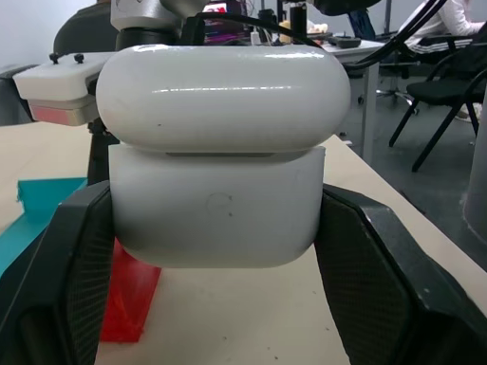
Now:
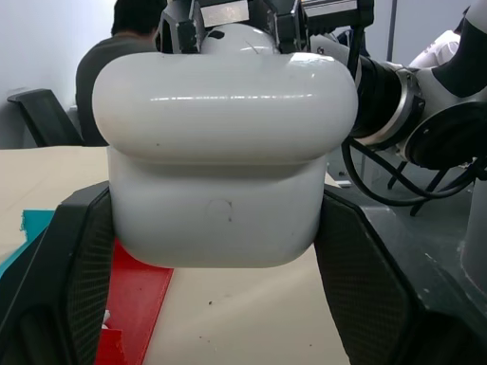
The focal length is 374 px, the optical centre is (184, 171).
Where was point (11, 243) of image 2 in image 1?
[9, 215]
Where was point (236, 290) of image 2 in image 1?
hidden
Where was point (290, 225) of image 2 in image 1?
moved
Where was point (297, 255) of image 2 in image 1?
on the gripper
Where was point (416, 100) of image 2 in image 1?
moved
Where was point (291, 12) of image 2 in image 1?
moved
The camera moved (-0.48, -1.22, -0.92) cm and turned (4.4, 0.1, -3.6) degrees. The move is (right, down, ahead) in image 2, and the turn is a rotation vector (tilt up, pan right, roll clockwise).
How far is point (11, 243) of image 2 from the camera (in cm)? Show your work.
Match in image 1: (9, 215)
Lens distortion: small
With the camera's turn undone = (9, 215) rotated by (-4.4, -0.1, 3.6) degrees = (3, 233)
Disparity in y = 233 - 243 = -10 px
Pixels from centre = 233 - 171 = 62 px
Depth = (focal length * move down - pixels from centre * move ahead) / disparity = (374 * (-1.22) - 62 * (-0.92)) / (-10) = (-456.28 - (-57.04)) / (-10) = -399.24 / (-10) = 39.9 cm
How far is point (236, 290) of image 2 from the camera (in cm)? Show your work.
Match in image 1: hidden, so can't triangulate
Depth by eye ~ 29.3 cm
